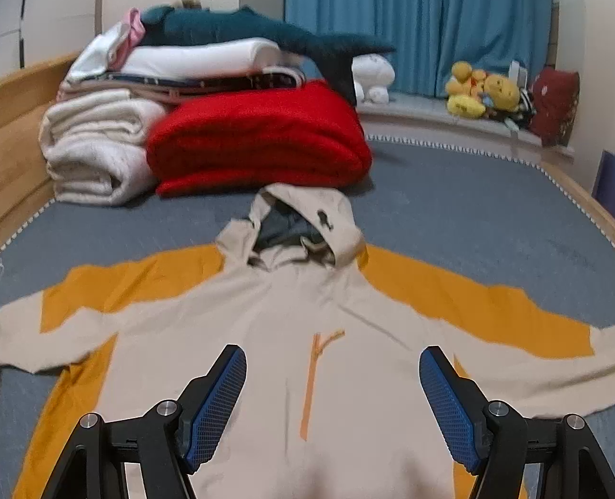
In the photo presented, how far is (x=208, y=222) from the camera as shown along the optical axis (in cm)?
63.0

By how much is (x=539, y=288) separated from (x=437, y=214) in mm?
287

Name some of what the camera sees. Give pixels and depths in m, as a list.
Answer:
- grey mat (473, 214): 0.623 m
- orange zip (308, 389): 0.305 m
- hoodie (316, 328): 0.377 m

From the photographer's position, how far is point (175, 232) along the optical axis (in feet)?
1.991

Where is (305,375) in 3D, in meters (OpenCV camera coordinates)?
(-0.004, 0.146, 0.321)

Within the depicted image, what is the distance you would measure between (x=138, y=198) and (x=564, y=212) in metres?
1.315

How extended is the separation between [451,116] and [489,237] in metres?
0.671

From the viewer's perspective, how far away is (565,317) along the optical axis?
34.6 centimetres

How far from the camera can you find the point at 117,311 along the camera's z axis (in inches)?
15.71

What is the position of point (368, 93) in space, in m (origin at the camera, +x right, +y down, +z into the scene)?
(0.234, -0.639, 1.059)

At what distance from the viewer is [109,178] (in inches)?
28.13

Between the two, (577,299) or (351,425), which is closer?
(351,425)

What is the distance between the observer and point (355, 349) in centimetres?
34.8

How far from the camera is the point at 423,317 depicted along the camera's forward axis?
37.7 cm

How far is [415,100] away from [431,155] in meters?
0.492

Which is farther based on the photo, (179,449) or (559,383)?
(559,383)

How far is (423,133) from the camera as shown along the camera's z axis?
41.02 inches

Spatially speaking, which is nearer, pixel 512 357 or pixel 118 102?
pixel 512 357
